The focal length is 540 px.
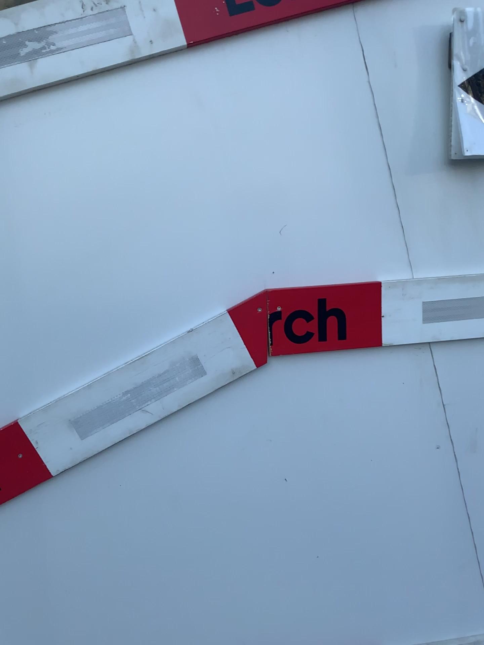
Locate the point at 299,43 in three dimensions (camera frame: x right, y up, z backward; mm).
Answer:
(121, 558, -1097)

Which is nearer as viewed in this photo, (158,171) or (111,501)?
(158,171)

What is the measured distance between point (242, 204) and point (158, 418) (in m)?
0.50

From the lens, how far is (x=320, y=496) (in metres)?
1.27

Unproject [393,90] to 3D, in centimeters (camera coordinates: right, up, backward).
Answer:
(32, 48, -114)

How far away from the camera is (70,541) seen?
121 cm

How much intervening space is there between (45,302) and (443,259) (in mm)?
877

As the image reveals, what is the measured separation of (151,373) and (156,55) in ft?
2.11

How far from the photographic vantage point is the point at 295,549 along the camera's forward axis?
4.21ft

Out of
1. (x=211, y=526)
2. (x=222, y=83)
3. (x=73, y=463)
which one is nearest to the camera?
(x=222, y=83)

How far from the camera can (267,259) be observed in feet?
3.81

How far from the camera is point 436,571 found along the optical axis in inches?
52.9

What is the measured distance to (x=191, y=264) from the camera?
1.14m

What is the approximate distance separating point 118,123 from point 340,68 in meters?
0.47

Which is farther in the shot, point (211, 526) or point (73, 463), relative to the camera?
point (211, 526)

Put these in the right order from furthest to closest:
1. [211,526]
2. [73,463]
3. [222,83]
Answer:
[211,526]
[73,463]
[222,83]

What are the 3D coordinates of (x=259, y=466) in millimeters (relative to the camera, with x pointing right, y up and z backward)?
(43, -346, -1231)

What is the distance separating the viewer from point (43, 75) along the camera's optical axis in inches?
40.5

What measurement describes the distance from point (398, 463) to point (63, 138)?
1.04 metres

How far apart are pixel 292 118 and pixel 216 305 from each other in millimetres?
423

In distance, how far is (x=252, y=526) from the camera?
126cm

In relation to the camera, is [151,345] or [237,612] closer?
[151,345]

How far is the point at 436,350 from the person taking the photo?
1243 millimetres
